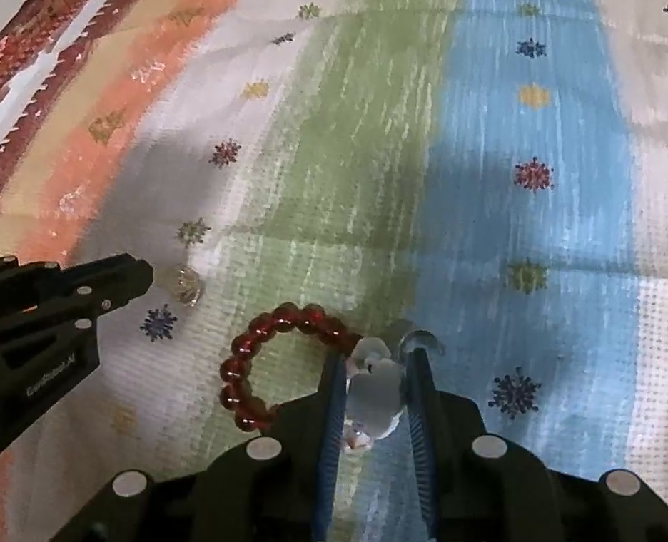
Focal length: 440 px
<question>Of the two, the surface at 352,193 and the surface at 549,386, which one is farther back?</question>
<answer>Depth comparison of the surface at 352,193 and the surface at 549,386: the farther is the surface at 352,193.</answer>
<question>Quick check: how far is the surface at 116,149 from the surface at 622,413? Roughly is fine.</question>
<answer>The surface at 116,149 and the surface at 622,413 sit about 372 millimeters from each other.</answer>
<question>Can you tell how much farther the camera is from the surface at 116,149 than from the surface at 622,413? Roughly is fine.</question>
<answer>Measured from the camera, the surface at 116,149 sits behind the surface at 622,413 by 148 millimeters.</answer>
<question>What is the distance between the camera and the surface at 490,234? Roughly is fine.</question>
<answer>Relative to the camera, the surface at 490,234 sits at a depth of 209 millimeters.</answer>
